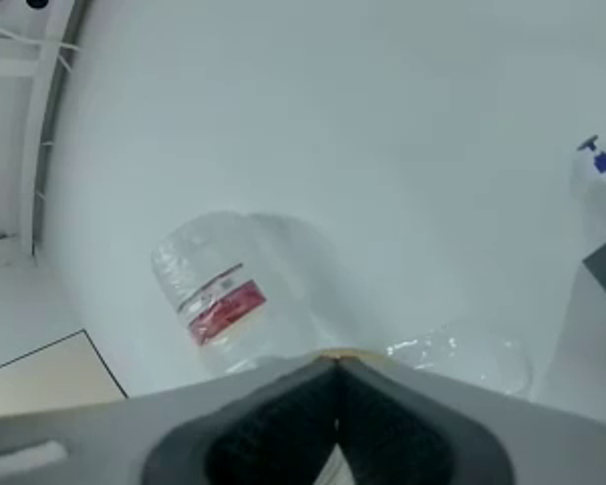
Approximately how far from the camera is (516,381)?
0.524m

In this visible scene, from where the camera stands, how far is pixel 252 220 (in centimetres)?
78.5

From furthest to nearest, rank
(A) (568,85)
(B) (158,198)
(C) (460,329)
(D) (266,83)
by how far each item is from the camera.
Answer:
1. (B) (158,198)
2. (D) (266,83)
3. (C) (460,329)
4. (A) (568,85)

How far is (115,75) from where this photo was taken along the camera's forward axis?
1.014m

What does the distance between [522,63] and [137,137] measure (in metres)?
1.158

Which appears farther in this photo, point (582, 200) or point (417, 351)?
point (417, 351)

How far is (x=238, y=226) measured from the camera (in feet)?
2.246

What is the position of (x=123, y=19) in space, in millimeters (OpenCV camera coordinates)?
(-734, -846, 924)

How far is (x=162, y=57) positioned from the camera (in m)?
0.838

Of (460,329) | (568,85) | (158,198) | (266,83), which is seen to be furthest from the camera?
(158,198)

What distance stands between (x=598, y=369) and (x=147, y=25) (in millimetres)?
1577

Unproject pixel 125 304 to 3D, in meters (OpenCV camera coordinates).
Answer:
(-0.866, 0.317, 1.400)

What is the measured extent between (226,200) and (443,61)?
62.9cm

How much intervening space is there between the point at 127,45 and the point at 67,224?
1.259 metres

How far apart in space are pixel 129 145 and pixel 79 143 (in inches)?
22.68

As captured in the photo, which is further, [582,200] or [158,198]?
[158,198]

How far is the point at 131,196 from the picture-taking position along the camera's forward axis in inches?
43.60

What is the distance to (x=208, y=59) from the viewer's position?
0.734 m

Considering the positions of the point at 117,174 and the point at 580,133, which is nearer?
the point at 580,133

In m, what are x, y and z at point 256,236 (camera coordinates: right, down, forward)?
(-0.113, -0.014, 0.740)

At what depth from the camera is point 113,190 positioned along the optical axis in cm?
119.1

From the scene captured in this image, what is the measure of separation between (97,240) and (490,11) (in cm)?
176.4

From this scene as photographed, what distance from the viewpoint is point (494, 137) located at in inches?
17.33
